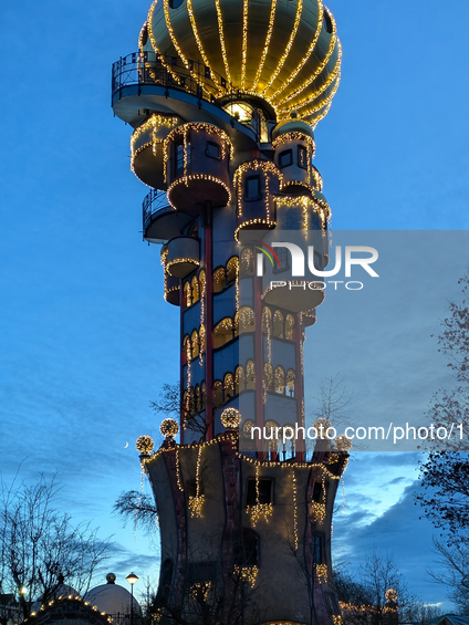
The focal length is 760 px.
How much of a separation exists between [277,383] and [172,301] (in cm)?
905

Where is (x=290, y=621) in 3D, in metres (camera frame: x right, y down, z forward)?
(2.31, 12.74, 30.87)

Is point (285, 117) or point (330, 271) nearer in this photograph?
point (330, 271)

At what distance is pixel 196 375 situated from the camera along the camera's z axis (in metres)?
40.0

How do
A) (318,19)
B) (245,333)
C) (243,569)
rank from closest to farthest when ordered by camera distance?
(243,569) < (245,333) < (318,19)

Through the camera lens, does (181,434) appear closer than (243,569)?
No

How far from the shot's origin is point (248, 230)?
126ft

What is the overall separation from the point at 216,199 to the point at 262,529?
1689 centimetres

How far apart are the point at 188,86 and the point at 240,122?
3411 millimetres

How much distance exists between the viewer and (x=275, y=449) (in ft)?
112

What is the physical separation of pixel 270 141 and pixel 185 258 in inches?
361

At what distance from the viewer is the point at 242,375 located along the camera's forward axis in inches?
1454

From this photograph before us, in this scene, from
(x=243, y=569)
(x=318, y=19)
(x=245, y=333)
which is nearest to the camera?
(x=243, y=569)

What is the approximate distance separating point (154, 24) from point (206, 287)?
16.0 metres

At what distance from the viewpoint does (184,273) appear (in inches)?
1630

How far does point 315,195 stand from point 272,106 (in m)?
7.16

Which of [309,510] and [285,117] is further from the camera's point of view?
[285,117]

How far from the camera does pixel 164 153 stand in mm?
40792

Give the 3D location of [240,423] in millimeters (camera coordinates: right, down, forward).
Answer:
(270, 4901, 33468)

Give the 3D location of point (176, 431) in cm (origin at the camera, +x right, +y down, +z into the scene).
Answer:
(-268, 552, 3495)

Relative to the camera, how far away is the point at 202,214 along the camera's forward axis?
4011 cm

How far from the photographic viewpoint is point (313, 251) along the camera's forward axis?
39.0m

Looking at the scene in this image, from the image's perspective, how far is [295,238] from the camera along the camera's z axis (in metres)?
38.2
